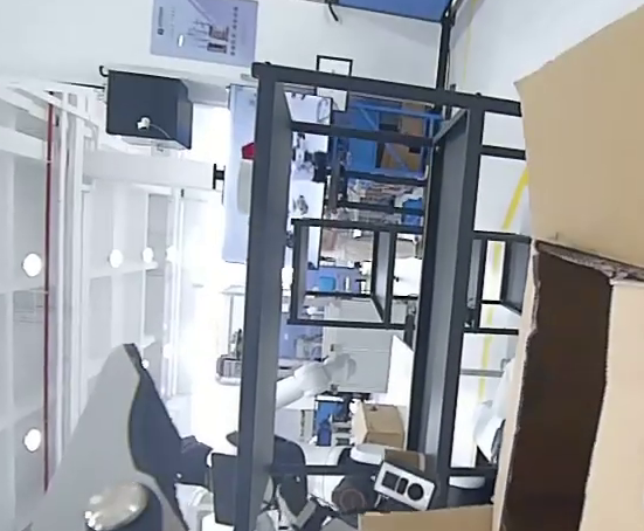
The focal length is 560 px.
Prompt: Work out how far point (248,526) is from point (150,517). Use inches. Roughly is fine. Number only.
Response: 37

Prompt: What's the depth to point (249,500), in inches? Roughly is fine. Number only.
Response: 37

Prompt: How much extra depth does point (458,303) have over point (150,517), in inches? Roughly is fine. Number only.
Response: 34

